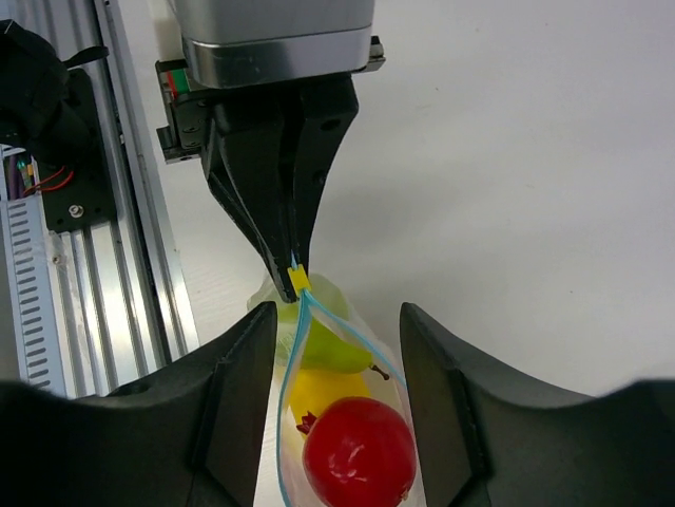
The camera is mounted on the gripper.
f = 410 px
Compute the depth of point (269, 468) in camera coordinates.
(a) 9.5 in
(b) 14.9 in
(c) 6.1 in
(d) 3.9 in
(b)
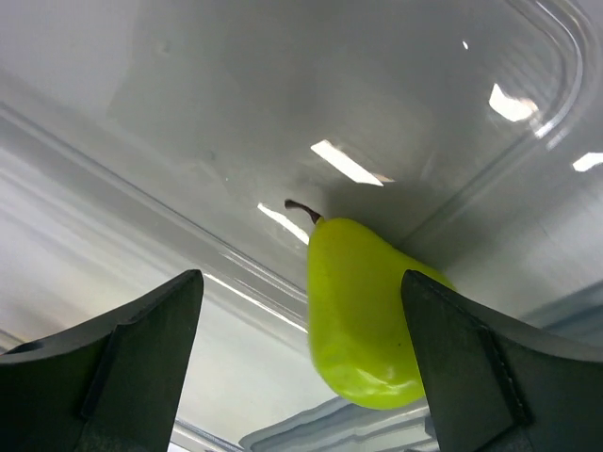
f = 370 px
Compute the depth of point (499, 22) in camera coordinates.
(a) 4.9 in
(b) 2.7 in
(a)
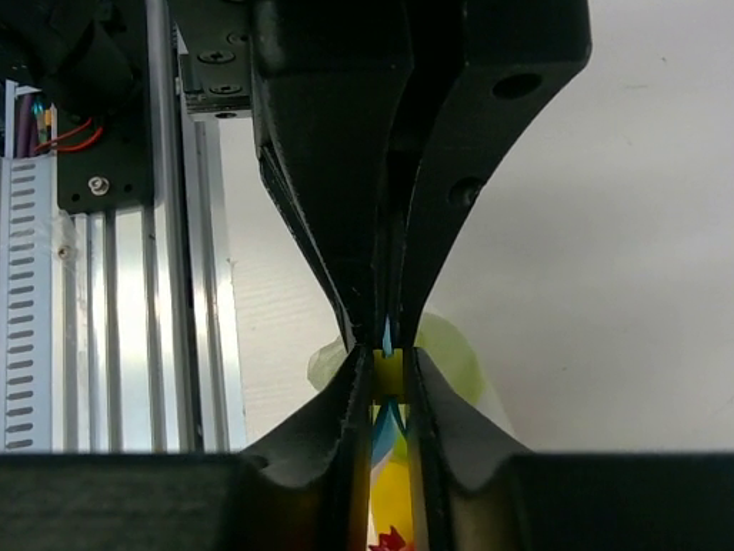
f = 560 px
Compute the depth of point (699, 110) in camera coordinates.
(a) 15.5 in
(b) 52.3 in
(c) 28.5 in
(a)
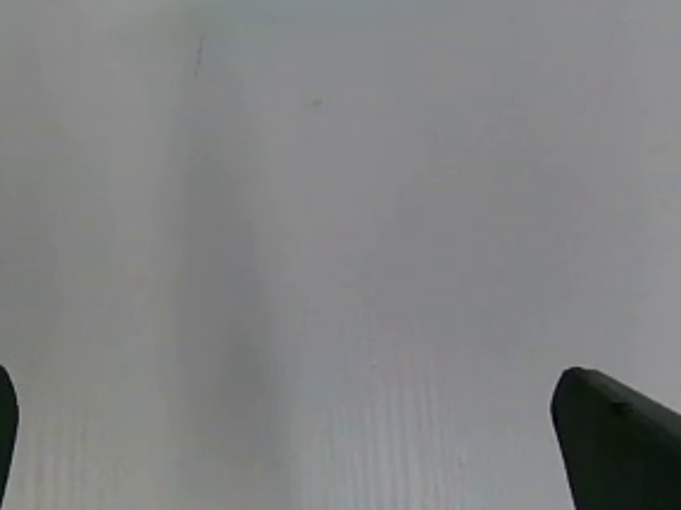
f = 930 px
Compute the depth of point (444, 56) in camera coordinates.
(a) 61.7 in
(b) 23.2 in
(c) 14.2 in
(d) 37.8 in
(c)
